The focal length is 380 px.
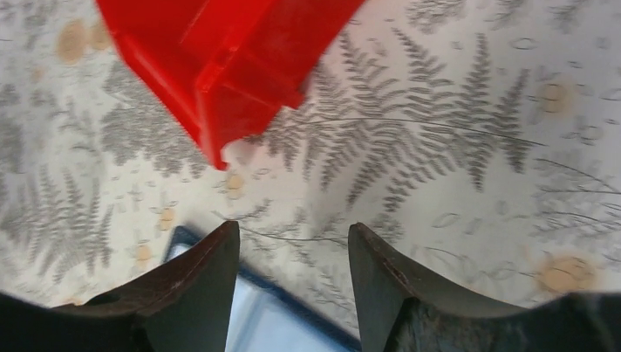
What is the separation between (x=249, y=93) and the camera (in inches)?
6.88

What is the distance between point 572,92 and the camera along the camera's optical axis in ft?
0.57

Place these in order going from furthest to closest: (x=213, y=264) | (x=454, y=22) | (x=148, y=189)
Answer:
(x=148, y=189) > (x=454, y=22) > (x=213, y=264)

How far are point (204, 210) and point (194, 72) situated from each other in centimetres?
9.0

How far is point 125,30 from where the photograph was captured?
0.23 metres

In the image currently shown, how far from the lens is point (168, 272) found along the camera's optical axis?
0.09 meters

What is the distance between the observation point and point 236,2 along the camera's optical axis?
25.3 centimetres

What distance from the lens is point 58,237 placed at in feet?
1.01

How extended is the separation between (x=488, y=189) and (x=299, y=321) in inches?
4.73

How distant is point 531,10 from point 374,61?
0.08 m

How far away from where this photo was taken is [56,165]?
0.32 metres

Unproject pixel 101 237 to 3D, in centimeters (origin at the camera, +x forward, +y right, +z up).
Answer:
(28.8, -16.5, -4.8)

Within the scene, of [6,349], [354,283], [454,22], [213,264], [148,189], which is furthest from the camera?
[148,189]

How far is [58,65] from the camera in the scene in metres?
0.32

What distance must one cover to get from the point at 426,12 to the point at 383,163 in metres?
0.08

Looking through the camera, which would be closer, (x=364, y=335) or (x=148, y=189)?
(x=364, y=335)

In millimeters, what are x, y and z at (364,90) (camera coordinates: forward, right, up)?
(213, 30, 48)

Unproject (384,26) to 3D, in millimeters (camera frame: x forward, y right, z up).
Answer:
(211, 40, 82)

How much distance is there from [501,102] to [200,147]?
16.1cm

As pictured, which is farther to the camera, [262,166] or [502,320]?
[262,166]

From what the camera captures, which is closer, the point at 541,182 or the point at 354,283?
the point at 354,283

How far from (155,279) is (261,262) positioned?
14.8 centimetres

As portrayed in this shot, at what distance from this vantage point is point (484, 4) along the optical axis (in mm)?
192
